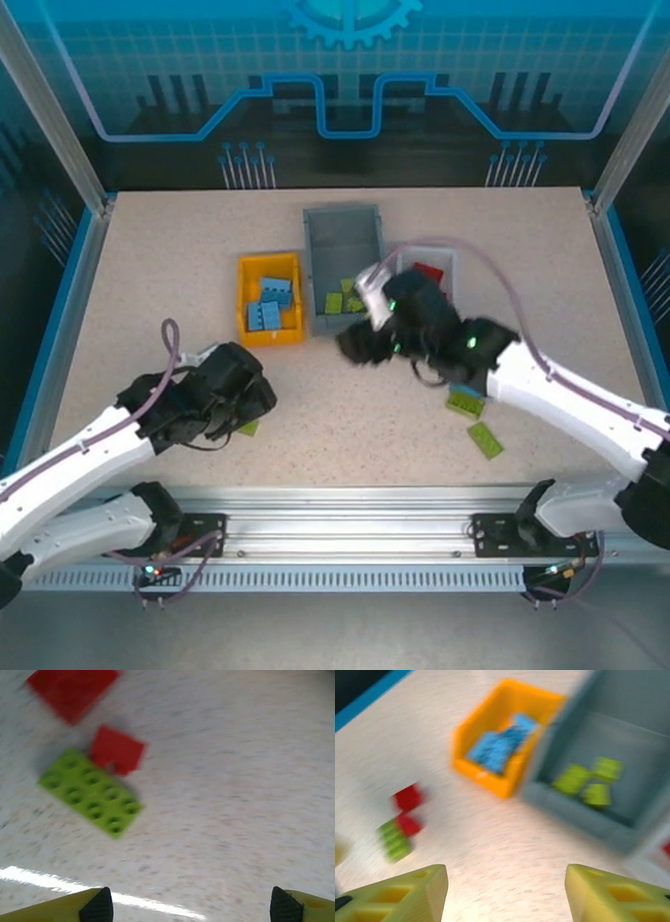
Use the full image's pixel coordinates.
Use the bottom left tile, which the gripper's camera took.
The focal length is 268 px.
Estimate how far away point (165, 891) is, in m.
0.223
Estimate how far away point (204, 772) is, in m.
0.223
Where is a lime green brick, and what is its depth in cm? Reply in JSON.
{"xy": [91, 794], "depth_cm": 17.4}
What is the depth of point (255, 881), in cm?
25.4
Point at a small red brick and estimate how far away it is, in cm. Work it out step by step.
Position in the image: (117, 749)
Edge pixels: (93, 741), (139, 762)
Apparent size = sqrt((139 - 93)^2 + (762 - 741)^2) = 51 px
Physical size: about 3.0 cm
Distance = focal length * physical size / apparent size = 268 * 3.0 / 51 = 15.8 cm
